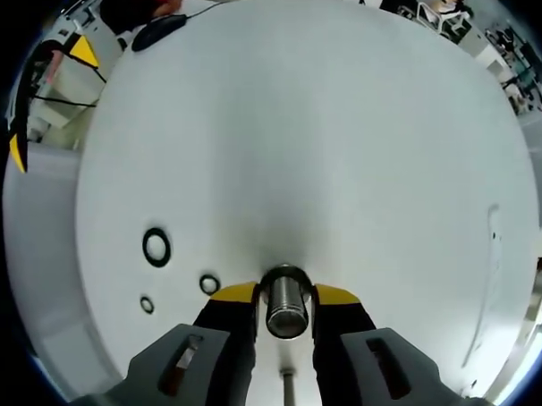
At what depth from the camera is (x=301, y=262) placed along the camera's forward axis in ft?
0.443

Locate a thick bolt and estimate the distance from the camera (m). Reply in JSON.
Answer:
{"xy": [286, 315], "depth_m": 0.070}

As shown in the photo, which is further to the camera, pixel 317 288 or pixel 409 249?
pixel 409 249

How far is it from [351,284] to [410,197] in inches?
3.66

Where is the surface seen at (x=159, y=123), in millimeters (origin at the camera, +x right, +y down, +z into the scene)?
(-115, -81, 159)

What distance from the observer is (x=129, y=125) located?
16.3 cm

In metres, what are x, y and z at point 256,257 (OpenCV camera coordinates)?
(-0.011, 0.040, 0.137)

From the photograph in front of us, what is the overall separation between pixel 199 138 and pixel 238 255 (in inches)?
4.14

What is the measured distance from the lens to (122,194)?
0.498 ft

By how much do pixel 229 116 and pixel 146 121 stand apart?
0.101 metres

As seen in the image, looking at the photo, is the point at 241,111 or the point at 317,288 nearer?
the point at 317,288

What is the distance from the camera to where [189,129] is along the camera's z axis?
0.155 metres

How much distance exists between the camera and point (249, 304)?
0.077m

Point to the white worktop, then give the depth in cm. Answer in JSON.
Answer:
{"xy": [325, 119], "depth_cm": 14.9}

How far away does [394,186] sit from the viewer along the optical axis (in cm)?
13.8

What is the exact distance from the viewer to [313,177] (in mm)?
143

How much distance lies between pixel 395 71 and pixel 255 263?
26.8cm

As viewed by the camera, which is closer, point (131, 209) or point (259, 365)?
point (259, 365)

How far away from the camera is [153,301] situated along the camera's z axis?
13.7 cm
